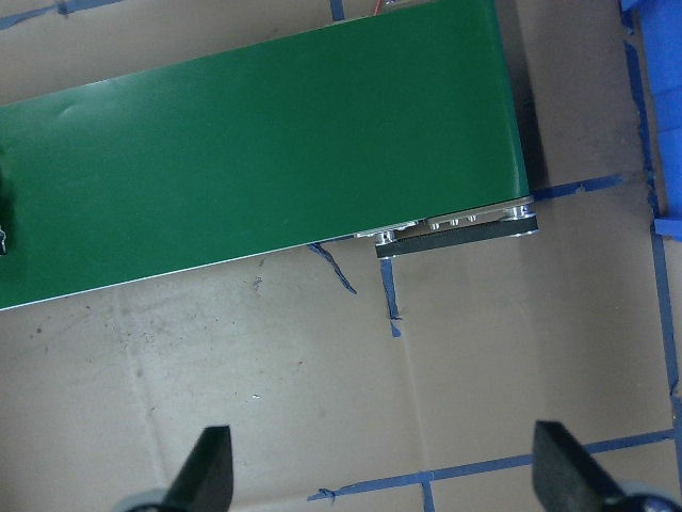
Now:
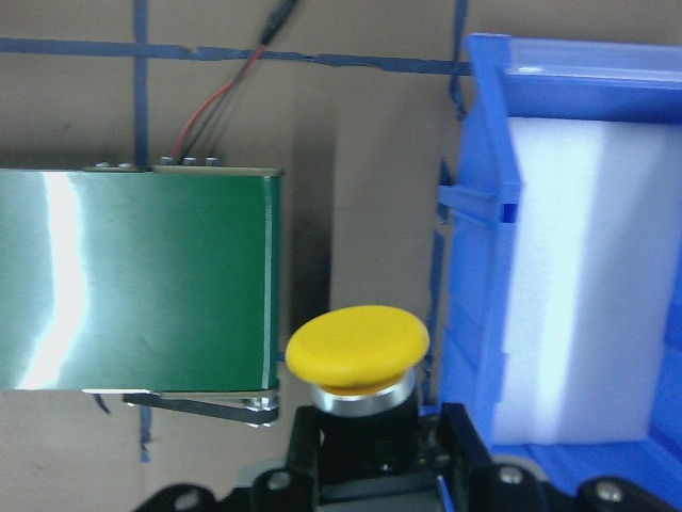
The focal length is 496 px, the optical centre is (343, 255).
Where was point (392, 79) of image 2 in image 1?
out of view
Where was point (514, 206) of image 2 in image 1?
out of view
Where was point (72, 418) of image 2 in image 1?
[322, 306]
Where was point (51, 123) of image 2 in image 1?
[264, 33]
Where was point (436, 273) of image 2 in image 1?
[636, 82]
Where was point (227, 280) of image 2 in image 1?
[467, 97]
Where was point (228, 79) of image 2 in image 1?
out of view
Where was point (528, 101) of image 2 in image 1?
out of view
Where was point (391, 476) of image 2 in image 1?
out of view
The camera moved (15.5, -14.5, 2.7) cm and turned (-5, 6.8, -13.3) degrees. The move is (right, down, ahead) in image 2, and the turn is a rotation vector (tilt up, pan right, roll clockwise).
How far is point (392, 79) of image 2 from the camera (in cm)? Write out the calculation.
Same point in image 1: out of view, so can't triangulate
Depth ≈ 38.2 cm
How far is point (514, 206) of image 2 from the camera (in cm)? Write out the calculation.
Same point in image 1: out of view, so can't triangulate
Depth ≈ 26.4 cm
